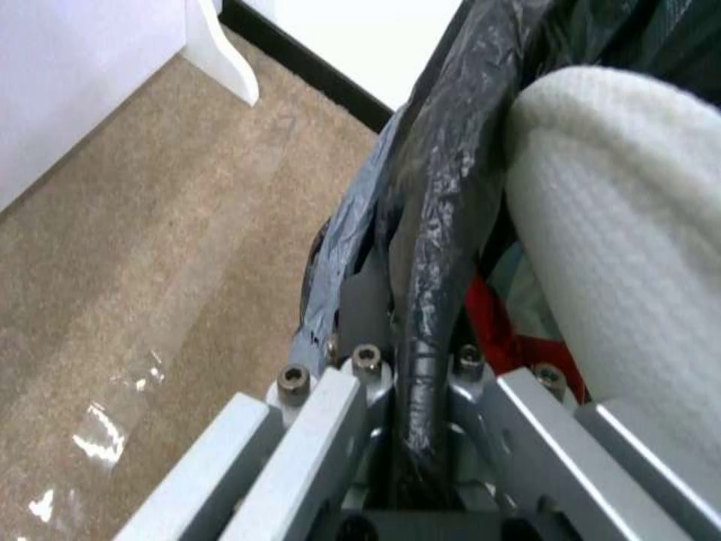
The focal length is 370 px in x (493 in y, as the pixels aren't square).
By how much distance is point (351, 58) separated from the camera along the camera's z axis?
27.08 inches

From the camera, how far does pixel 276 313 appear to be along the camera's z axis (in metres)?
0.52

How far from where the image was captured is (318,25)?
67.3 centimetres

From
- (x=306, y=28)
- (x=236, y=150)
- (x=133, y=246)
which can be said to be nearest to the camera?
(x=133, y=246)

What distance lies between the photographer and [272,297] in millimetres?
529

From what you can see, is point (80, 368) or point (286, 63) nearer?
point (80, 368)

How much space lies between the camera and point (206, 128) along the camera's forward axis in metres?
0.60

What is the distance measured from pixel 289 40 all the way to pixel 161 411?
0.54 m

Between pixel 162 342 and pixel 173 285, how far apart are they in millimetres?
60

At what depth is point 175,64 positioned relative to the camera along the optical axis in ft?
2.06

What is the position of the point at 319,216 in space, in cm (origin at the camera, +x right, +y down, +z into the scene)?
(-6.8, -6.5, 61.6)

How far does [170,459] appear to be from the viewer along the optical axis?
1.346 ft

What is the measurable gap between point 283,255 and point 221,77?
28.2cm

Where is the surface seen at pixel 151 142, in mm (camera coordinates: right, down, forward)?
(-318, -143, 554)

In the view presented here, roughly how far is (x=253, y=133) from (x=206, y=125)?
7.6cm

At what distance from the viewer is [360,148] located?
2.339 feet

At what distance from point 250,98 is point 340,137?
0.563 ft

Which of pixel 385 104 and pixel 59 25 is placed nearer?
pixel 59 25

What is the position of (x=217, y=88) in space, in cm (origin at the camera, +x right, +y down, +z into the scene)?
(-25.2, -23.7, 64.4)

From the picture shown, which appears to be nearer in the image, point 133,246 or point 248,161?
point 133,246

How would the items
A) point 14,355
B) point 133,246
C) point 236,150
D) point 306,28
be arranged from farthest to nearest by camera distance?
1. point 306,28
2. point 236,150
3. point 133,246
4. point 14,355

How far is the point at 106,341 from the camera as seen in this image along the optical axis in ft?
1.41

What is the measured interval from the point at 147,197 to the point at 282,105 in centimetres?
27.4
